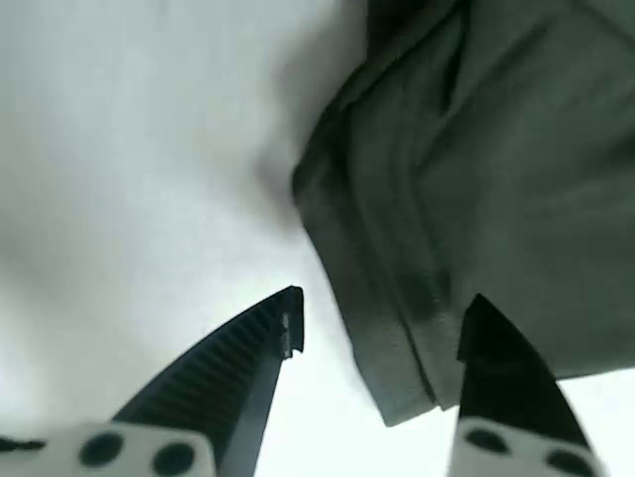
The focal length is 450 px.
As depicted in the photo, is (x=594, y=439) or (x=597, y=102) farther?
(x=594, y=439)

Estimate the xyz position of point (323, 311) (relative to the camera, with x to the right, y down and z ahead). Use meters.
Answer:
(-0.001, 0.024, 0.147)

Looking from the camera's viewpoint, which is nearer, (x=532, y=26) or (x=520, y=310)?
(x=532, y=26)

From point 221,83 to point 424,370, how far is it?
0.113m

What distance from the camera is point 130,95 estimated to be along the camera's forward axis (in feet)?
0.394

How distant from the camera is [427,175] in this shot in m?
0.129

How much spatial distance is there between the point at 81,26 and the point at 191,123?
3.5cm

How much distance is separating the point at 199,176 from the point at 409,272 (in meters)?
0.070

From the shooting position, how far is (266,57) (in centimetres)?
11.5

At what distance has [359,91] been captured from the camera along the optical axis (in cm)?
11.9

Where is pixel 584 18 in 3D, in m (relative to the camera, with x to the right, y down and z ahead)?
(0.063, -0.054, 0.110)

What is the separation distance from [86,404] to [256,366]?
0.104 meters

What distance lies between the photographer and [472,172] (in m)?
0.127

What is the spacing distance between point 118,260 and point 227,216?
39 millimetres

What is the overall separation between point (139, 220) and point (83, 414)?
0.085 metres

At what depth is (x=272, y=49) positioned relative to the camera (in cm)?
11.4

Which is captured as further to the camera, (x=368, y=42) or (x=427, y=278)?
(x=427, y=278)

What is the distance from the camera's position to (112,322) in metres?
0.150

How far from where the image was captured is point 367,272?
141 mm

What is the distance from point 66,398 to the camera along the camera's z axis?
0.164m

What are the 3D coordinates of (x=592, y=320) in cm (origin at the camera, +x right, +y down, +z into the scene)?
(8.7, 2.7, 14.7)
